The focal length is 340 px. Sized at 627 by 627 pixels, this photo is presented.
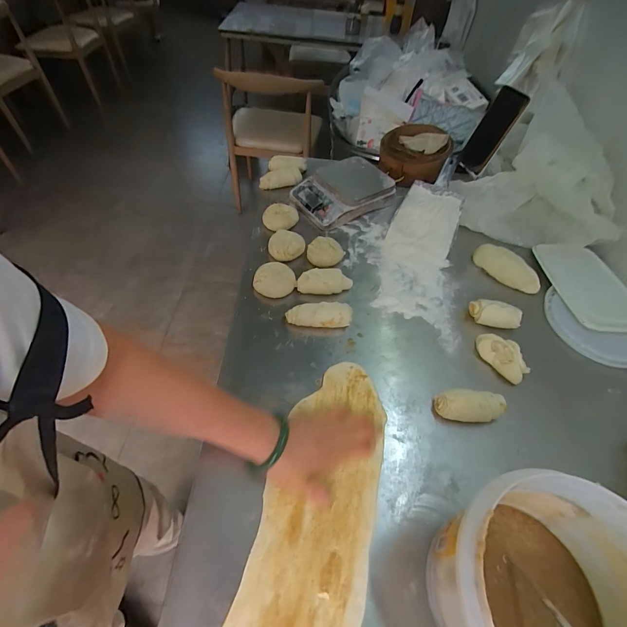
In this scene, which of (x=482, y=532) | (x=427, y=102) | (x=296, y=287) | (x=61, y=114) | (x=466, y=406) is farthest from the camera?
(x=61, y=114)

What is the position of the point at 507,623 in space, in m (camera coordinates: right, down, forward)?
(0.197, 0.314, 0.341)

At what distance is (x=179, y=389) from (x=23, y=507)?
0.153 m

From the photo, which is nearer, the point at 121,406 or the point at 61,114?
the point at 121,406

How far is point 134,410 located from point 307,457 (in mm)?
207

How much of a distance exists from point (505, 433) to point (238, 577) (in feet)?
1.317

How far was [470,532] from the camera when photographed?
0.284 metres

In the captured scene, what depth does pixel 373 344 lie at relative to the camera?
1.863ft

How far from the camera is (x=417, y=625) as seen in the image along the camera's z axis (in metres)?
0.361

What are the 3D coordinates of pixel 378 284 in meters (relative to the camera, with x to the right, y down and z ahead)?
(0.125, -0.056, 0.653)

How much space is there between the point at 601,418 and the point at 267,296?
0.571 m

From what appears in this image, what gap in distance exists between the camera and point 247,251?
5.563 feet

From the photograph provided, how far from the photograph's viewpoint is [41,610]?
301 millimetres

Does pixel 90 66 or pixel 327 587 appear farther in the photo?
pixel 90 66

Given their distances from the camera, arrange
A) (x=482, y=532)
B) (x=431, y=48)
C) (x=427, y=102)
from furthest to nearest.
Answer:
1. (x=431, y=48)
2. (x=427, y=102)
3. (x=482, y=532)

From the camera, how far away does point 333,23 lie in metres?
2.256

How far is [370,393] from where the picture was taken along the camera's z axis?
1.666 ft

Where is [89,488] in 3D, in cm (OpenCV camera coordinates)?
(-25.4, 19.8, 38.2)

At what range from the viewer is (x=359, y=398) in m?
0.502

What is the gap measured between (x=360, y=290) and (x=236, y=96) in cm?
204.0

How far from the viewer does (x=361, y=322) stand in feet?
1.943

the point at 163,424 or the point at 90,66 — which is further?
the point at 90,66

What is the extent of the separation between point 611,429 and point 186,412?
61.3 cm
